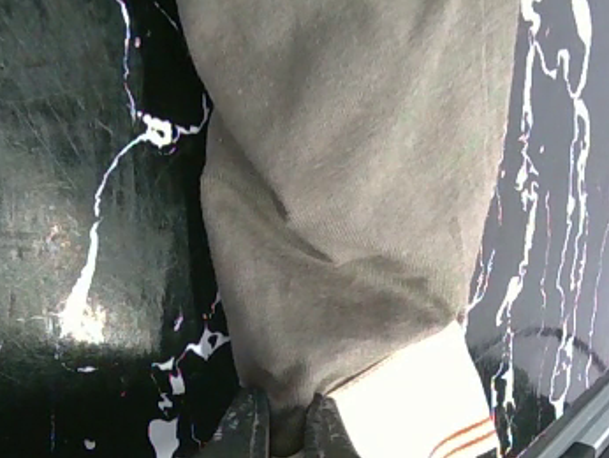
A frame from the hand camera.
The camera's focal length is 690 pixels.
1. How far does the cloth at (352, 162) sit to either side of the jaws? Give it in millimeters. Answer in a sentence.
The left-right offset of the cloth at (352, 162) with respect to the end effector is 11 mm right.
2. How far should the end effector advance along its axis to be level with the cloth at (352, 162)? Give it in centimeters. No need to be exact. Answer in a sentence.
Measured along the approach axis, the fingertips are short of the cloth at (352, 162) by 3 cm.
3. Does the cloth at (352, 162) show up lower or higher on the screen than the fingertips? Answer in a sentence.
The cloth at (352, 162) is higher in the image.
